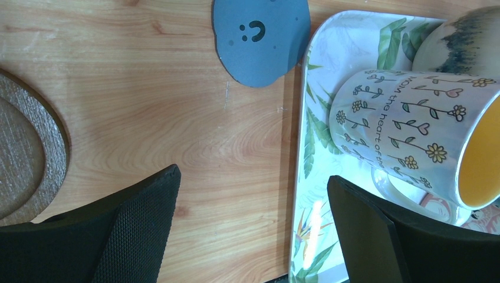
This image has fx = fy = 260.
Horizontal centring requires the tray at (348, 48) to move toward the left.
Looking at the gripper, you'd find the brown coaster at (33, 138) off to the left in this shot.
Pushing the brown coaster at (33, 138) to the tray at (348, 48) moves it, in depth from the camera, farther
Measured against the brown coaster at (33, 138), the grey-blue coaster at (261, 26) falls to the right in the image.
